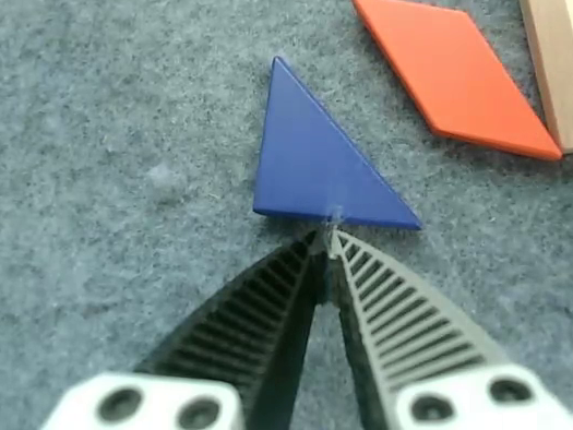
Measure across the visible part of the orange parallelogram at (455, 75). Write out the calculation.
Physical span ≈ 2.5 cm
Opposite edges: (416, 103), (492, 51)
Span in the image = √((492 − 416)² + (103 − 51)²) = 92 px
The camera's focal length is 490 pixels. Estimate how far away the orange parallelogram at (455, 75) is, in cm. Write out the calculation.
Distance = focal length × physical span / span in the image = 490 × 2.5 / 92 = 13.3 cm
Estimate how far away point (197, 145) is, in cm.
14.9
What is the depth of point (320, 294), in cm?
12.1
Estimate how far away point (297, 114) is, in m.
0.14
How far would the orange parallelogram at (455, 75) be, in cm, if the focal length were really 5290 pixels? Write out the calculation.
Distance = focal length × physical span / span in the image = 5290 × 2.5 / 92 = 143.8 cm
